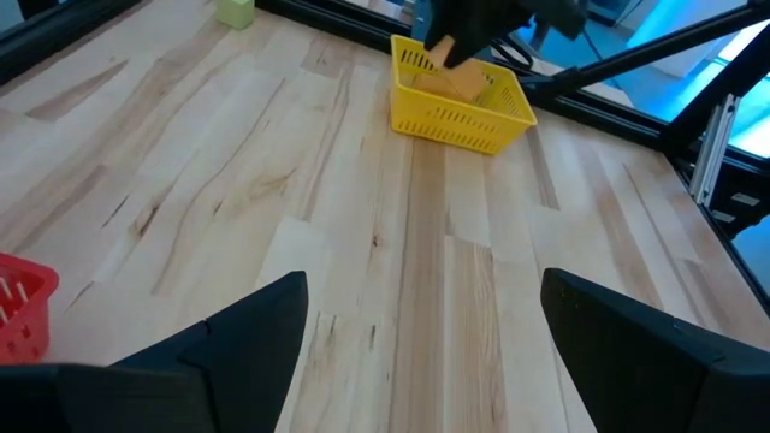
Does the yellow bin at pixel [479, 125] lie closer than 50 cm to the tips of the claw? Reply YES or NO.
YES
